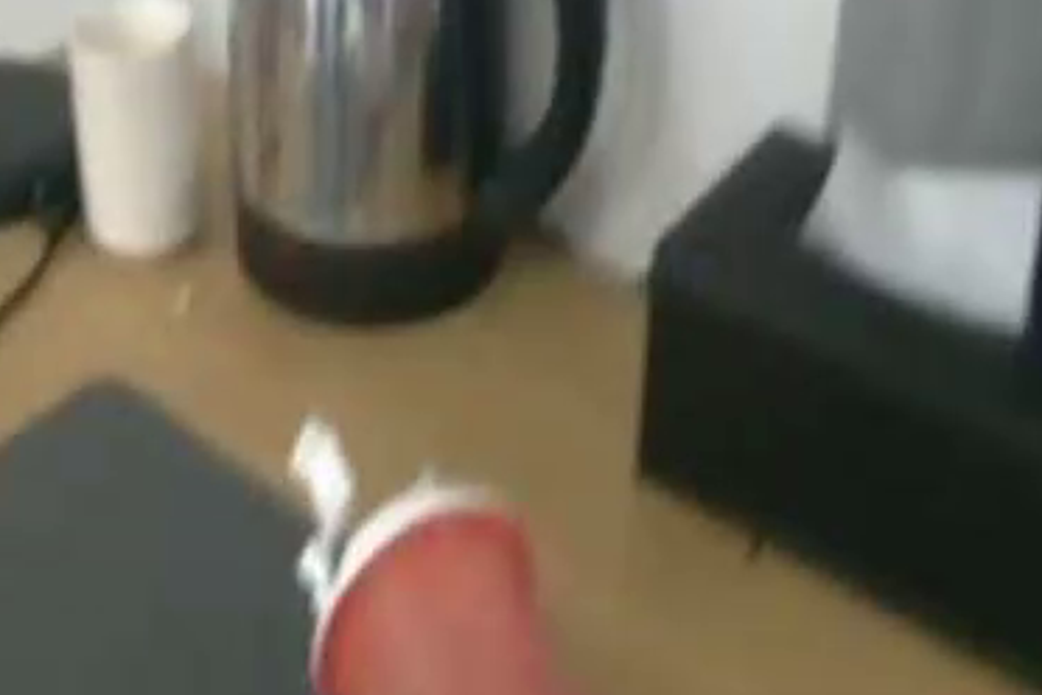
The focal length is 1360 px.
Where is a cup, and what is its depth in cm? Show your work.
Location: (133, 46)
Edge pixels: (77, 128), (197, 119)
Size in pixels = √((197 - 77)² + (128 - 119)²) = 120 px
True size ≈ 6.6 cm
Depth = focal length · true size / size in pixels = 1360 · 6.6 / 120 = 74.8 cm
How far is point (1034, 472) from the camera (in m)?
0.512
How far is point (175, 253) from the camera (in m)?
0.766
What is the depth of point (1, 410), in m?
0.668
